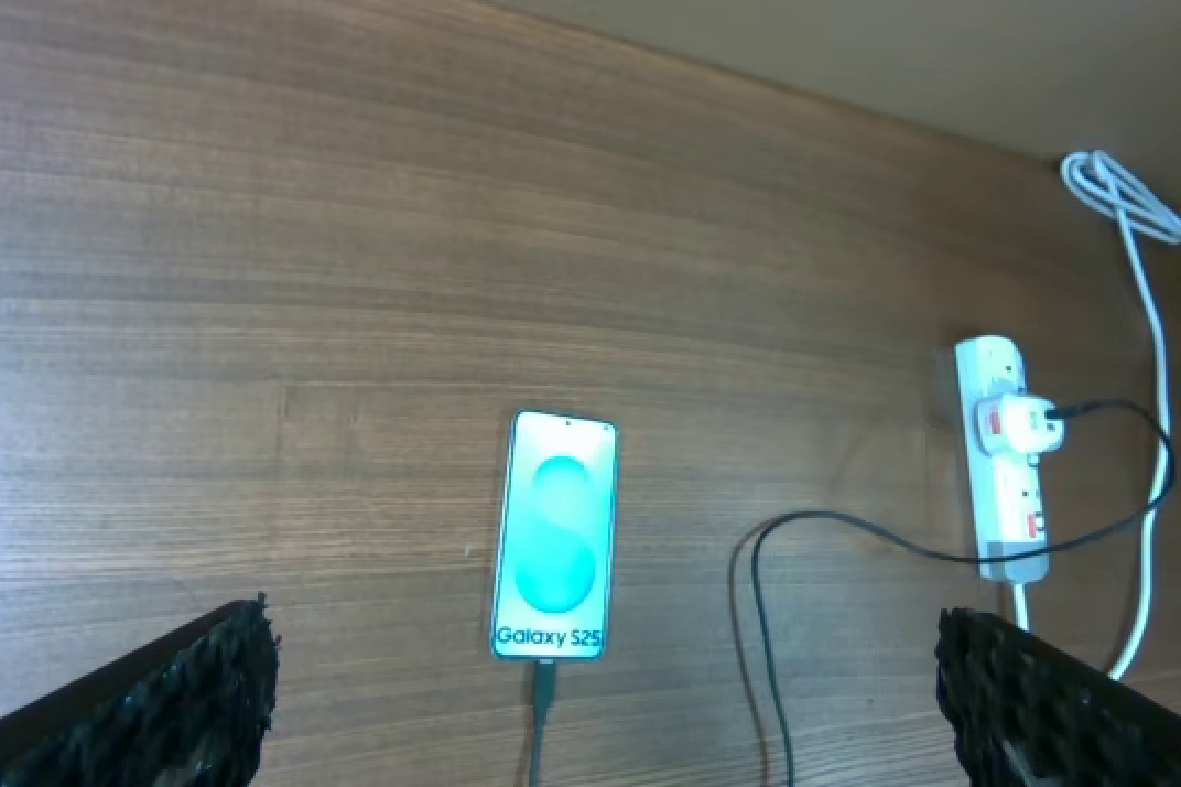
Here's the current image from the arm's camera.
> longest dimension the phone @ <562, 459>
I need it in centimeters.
14.4
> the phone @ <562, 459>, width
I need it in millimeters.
69
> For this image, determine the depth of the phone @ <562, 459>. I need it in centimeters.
44.7
